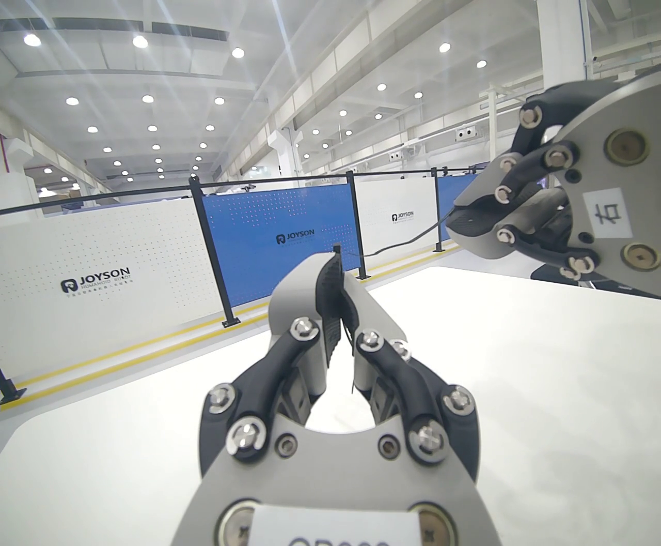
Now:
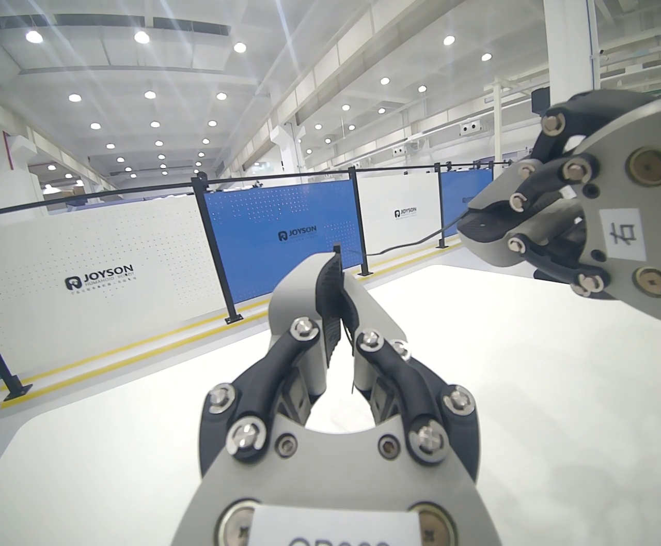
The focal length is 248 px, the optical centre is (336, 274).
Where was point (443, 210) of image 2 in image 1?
[439, 213]
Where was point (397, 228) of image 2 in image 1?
[395, 231]
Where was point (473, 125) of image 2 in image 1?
[468, 131]
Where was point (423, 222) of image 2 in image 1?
[420, 225]
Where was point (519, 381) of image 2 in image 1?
[519, 378]
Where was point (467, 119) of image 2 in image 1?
[462, 125]
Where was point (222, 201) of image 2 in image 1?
[220, 204]
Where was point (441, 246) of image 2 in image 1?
[438, 249]
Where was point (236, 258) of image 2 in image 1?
[233, 261]
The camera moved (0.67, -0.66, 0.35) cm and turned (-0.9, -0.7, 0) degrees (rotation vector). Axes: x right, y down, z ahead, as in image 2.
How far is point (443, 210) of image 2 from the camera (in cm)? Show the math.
Same point in image 1: (439, 213)
Lens distortion: small
Corrected for the turn = (439, 213) rotated by (0.9, 0.7, 0) degrees = (443, 209)
Parallax in y = 209 - 210 = -1 px, too small to triangulate
Depth by eye ~ 313.8 cm
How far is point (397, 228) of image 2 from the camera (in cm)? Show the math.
Same point in image 1: (395, 231)
Lens distortion: small
Corrected for the turn = (395, 231) rotated by (0.9, 0.7, 0) degrees = (398, 227)
Parallax in x = 398 - 397 = 1 px, too small to triangulate
Depth by eye ~ 285.3 cm
